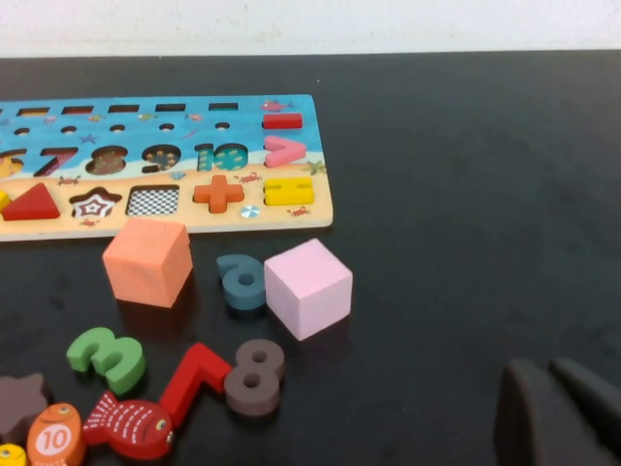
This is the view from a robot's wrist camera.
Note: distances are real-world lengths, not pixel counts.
est. distance the point at <68, 339> to the point at <209, 138>:
226 millimetres
distance camera to the point at <527, 222>:
437 millimetres
direct distance the point at <527, 222>–the point at <320, 118>:
213 millimetres
measured depth of the point at <383, 404>:
317 millimetres
the point at <68, 339> distance from lens:
348 millimetres
foreground pick, the point at <320, 118> vs the point at <176, 53>:
The point at <320, 118>
